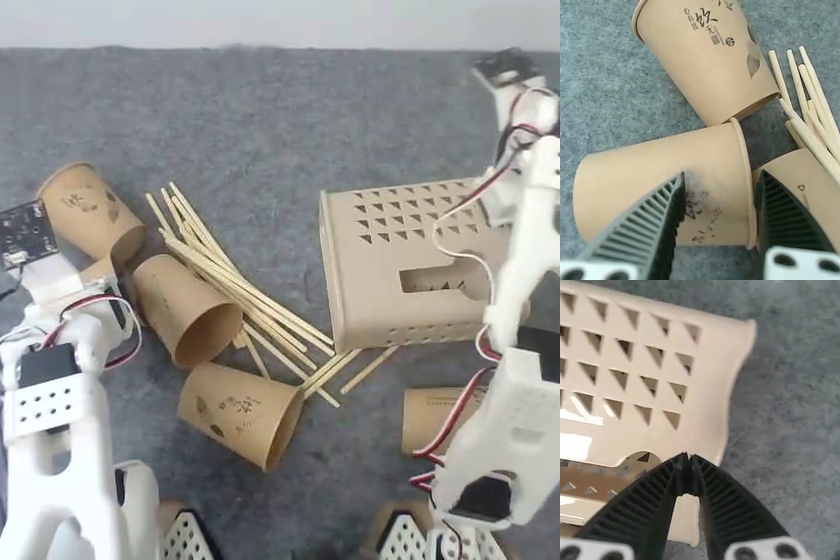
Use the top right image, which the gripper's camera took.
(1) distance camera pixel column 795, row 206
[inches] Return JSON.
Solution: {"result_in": 3.9}
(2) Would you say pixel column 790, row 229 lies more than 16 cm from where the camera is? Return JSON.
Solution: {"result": false}
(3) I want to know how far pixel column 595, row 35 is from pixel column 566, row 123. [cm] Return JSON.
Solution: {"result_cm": 7.1}
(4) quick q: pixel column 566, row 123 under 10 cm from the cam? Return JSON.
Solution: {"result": false}
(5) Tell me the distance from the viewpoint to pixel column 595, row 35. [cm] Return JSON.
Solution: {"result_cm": 20.6}
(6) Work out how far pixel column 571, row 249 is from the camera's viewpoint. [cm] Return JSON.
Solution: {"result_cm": 17.5}
